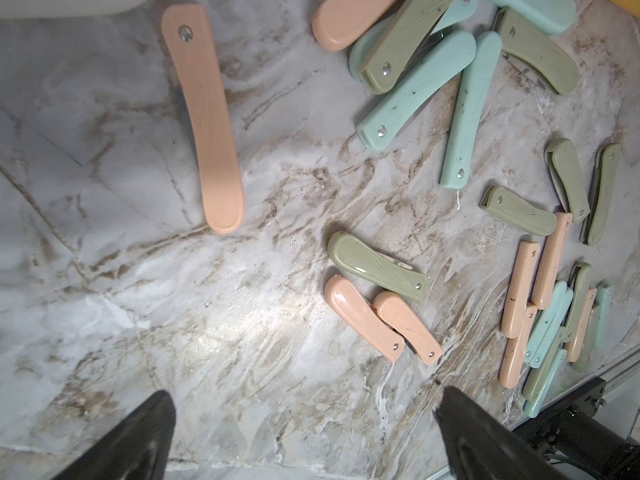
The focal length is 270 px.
far object pixel 97,397 vs pixel 587,308: pixel 587,308
sensor-to-pixel 241,155 distance: 151 millimetres
pixel 181,249 distance from lens: 150 millimetres
pixel 286,43 camera depth: 148 millimetres
pixel 230,196 depth from viewpoint: 144 millimetres
camera-to-pixel 59,97 distance: 115 millimetres
d(pixel 230,196, pixel 59,97): 81 millimetres
